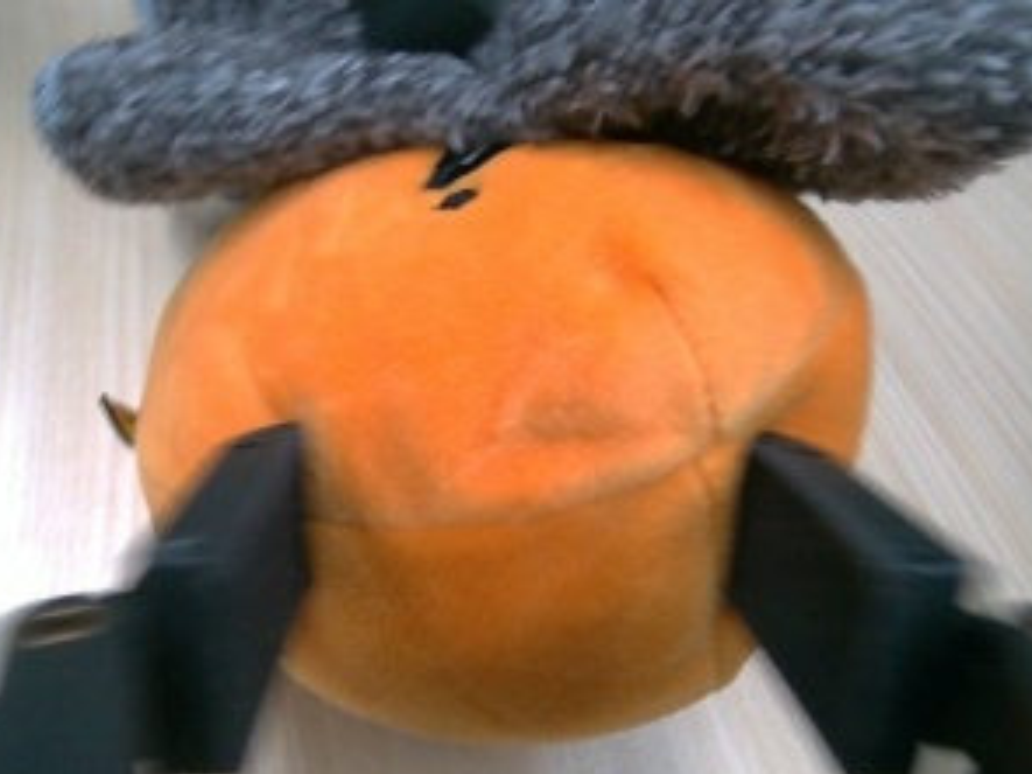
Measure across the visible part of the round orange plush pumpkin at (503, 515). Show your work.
Physical span ≈ 7.7 cm
Opposite edges: (503, 152), (503, 737)
Apparent span = 737 − 152 = 585 px
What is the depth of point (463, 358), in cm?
8.3
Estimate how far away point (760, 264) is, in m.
0.098
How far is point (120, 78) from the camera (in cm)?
11.8
